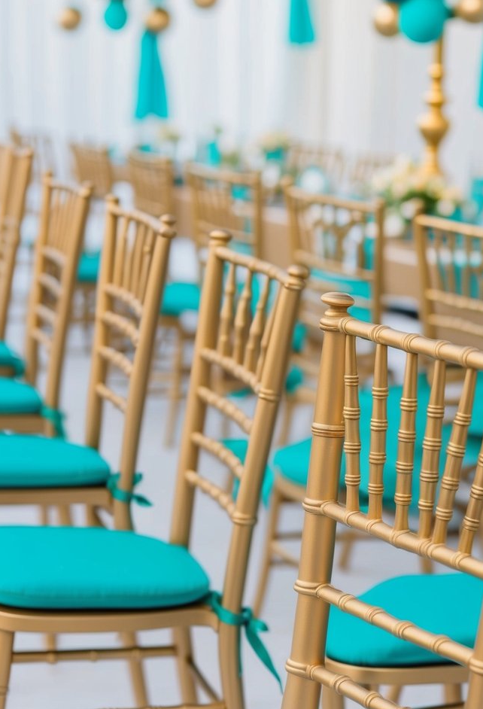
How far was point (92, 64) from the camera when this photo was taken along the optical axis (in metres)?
7.63

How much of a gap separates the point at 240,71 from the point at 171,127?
214cm

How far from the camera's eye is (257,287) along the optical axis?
385cm

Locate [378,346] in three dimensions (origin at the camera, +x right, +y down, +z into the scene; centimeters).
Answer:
(12, -1, 104)

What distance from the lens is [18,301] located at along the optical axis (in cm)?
674

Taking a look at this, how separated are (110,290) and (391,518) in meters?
1.56

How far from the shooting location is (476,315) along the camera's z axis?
2.72m

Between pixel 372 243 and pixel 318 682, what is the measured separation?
2.59 metres

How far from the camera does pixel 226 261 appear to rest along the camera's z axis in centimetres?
176

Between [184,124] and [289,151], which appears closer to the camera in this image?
[289,151]

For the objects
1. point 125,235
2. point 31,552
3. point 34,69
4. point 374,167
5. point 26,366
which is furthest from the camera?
point 34,69

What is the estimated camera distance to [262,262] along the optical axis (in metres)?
1.62

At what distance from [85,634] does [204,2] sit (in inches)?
165

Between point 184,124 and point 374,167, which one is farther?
point 184,124

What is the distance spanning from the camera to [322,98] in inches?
342

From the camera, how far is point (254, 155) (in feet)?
18.8

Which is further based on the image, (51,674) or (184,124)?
(184,124)

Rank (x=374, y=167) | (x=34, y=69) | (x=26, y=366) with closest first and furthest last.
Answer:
(x=26, y=366) < (x=374, y=167) < (x=34, y=69)

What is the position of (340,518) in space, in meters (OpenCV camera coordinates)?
(0.09, 0.14, 1.05)

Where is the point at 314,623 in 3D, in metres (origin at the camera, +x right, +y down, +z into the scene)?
(0.06, 0.24, 1.08)

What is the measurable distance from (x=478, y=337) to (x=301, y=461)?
2.32ft

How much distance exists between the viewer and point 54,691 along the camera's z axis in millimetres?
2283

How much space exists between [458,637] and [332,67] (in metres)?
7.63
